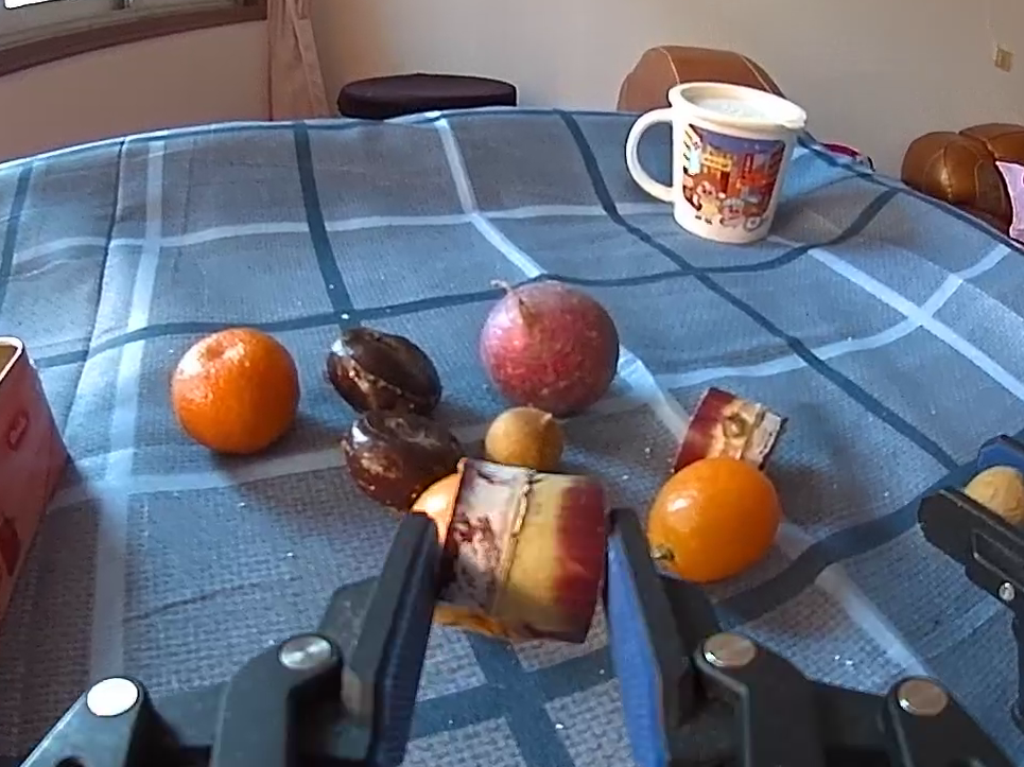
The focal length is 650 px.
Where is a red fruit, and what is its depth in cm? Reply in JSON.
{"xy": [550, 350], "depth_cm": 22.4}
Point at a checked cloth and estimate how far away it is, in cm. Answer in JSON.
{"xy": [219, 233], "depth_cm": 35.2}
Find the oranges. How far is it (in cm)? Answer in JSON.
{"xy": [237, 389], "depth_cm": 20.1}
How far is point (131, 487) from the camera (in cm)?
18.9
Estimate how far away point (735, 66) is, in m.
1.327
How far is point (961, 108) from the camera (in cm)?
209.6
